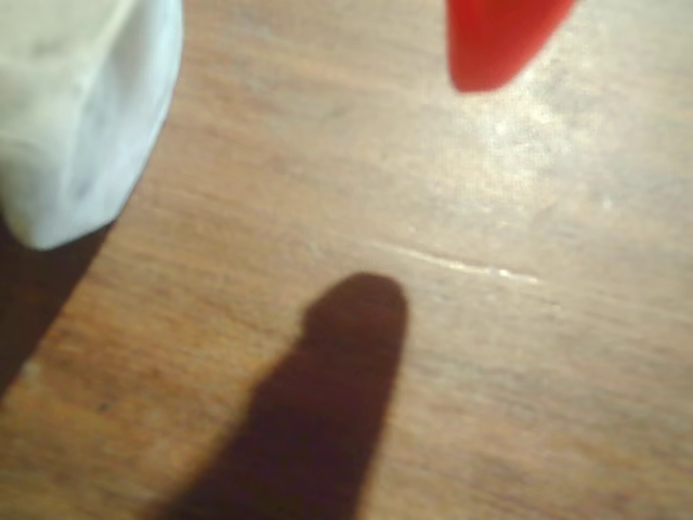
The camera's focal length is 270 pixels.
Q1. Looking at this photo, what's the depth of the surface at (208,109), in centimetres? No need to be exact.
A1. Approx. 6 centimetres.

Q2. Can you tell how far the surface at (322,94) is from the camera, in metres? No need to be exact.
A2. Approx. 0.06 metres.

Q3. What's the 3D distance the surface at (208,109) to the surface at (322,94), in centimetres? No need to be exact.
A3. Approx. 3 centimetres.

